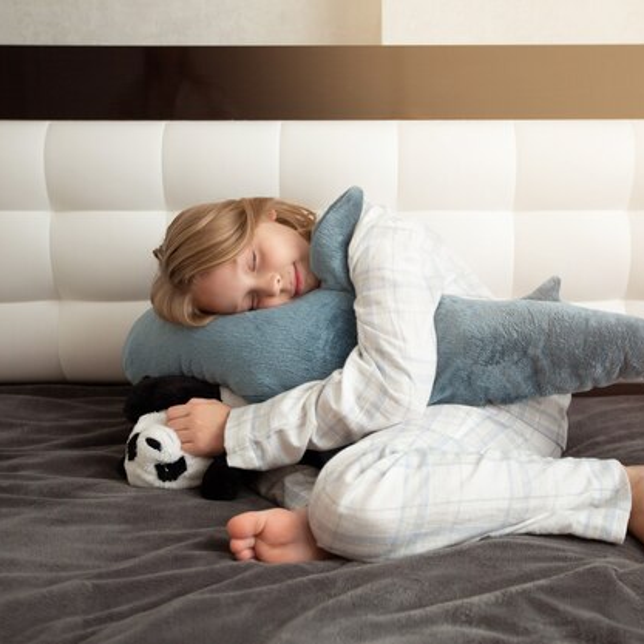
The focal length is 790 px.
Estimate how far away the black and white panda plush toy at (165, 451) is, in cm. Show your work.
Edges: (124, 474), (257, 474)
Real span ≈ 20.1 cm
Span in pixels = 257 − 124 = 133 px
Depth = focal length × real span ÷ span in pixels = 790 × 20.1 ÷ 133 = 119.4 cm
